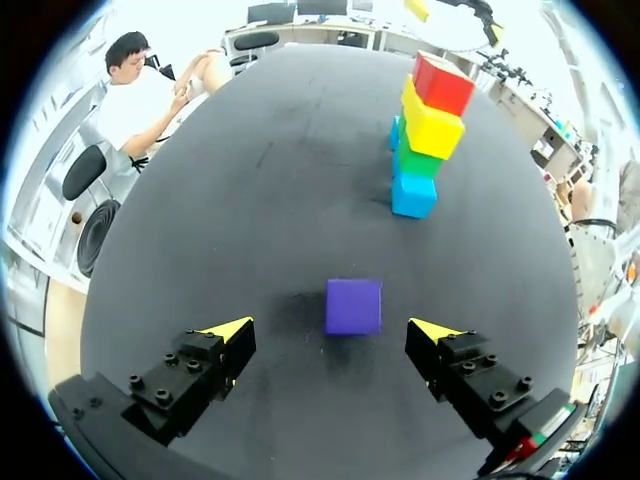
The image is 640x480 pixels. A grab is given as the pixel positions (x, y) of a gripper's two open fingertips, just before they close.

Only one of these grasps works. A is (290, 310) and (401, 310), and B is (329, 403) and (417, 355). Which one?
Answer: A

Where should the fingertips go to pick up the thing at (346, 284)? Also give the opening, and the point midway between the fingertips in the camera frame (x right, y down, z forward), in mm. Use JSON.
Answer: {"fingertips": [[307, 310], [386, 309]], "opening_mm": 52, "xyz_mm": [12, 43, 132]}

